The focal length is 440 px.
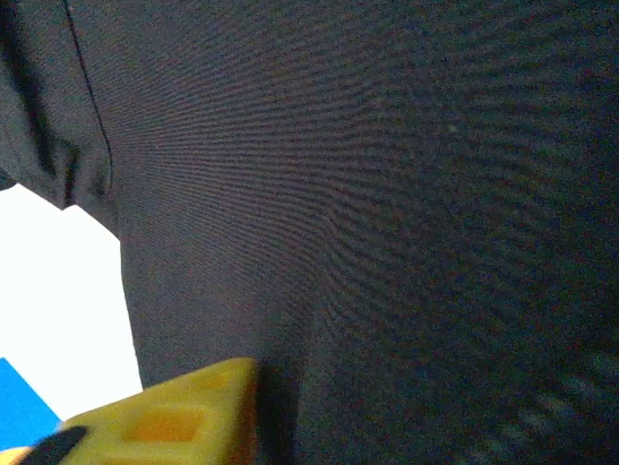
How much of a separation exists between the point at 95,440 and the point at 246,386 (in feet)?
0.09

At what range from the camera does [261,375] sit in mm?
98

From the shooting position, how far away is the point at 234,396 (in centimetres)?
7.4

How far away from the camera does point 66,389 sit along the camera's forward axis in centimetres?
69.8

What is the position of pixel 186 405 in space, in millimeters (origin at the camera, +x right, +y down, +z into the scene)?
(-20, 28, 71)

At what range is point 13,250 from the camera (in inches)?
28.73

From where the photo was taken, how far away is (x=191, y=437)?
7.3 centimetres

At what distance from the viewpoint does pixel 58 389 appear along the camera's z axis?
69.3cm

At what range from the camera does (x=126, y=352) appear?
2.467 ft

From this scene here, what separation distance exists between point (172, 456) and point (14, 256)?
823mm

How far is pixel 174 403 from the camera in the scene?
0.07m

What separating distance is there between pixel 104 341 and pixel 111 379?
0.06m

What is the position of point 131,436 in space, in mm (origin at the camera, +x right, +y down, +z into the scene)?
(-26, 30, 65)

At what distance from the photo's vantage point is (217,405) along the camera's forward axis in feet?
0.23

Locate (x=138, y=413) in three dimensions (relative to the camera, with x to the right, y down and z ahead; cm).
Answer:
(-2.7, 2.8, 6.9)

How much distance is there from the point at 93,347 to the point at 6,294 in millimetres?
163

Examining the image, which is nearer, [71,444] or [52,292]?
[71,444]

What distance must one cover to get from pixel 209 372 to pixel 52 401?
0.75 m
